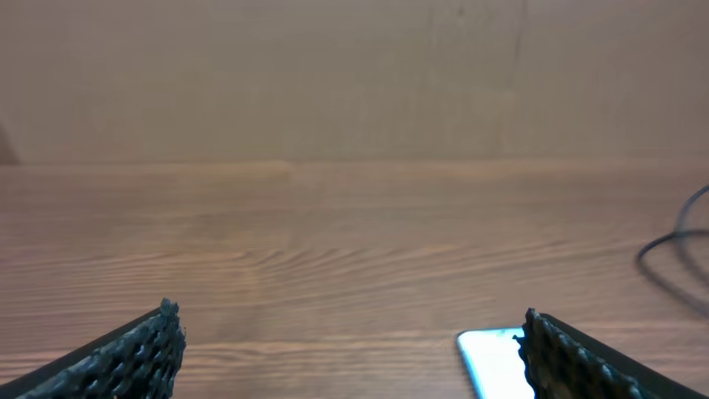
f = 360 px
> Does the phone located at (489, 347) sit on the left-hand side of the gripper in this picture?
A) Yes
B) No
B
> Estimate the vertical offset, in the end effector's frame, from the end-effector axis to the phone located at (489, 347).
A) up 15.6 cm
B) down 15.6 cm
B
> How far in front of the tool tip does the phone located at (489, 347) sit along the gripper's axis, ignoring sideways offset?
A) 45.5 cm
B) 13.1 cm
C) 24.5 cm
B
